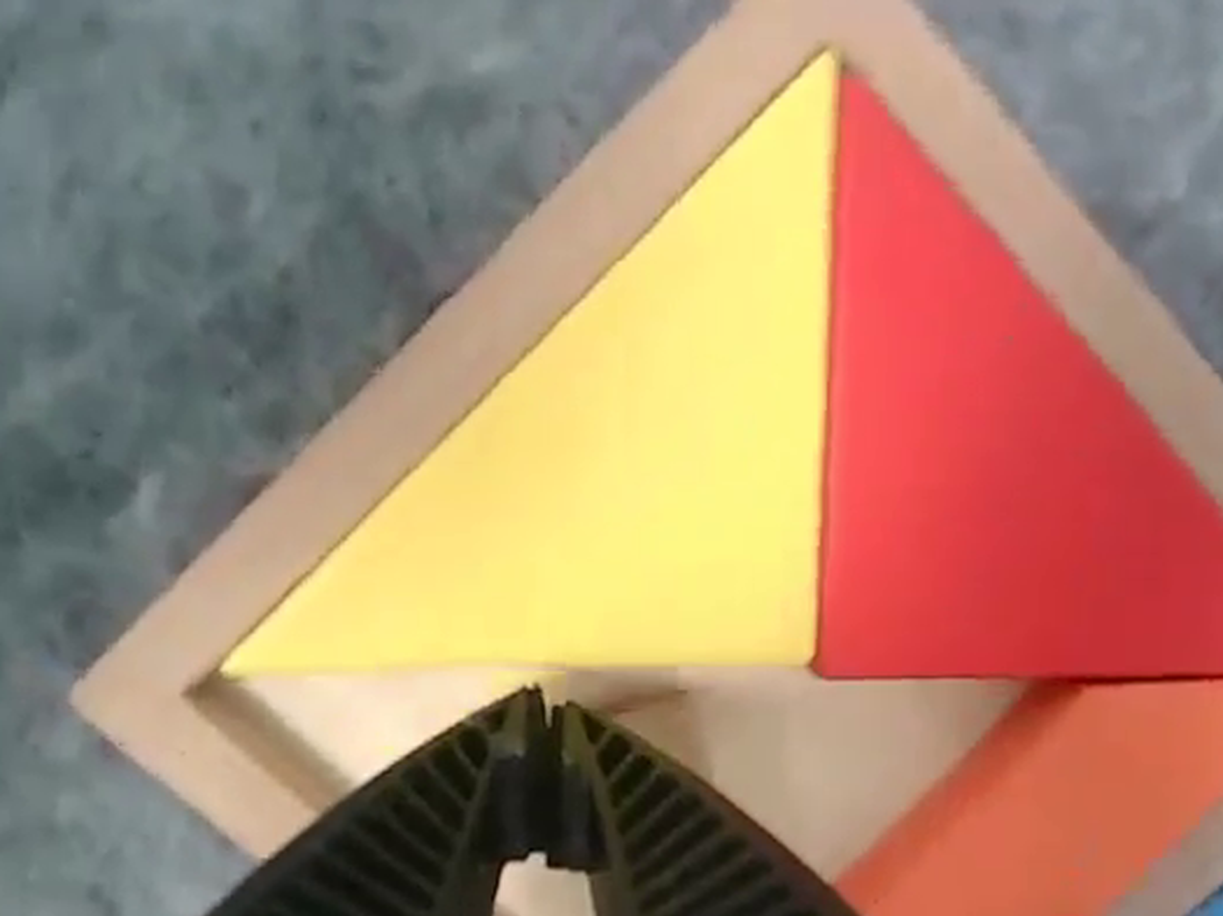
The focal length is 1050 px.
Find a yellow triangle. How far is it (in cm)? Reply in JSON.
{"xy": [620, 506], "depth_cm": 11.8}
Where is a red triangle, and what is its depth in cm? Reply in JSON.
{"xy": [1014, 525], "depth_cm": 12.2}
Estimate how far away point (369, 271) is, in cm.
11.9
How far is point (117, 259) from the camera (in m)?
0.116
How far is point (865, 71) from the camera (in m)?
0.112
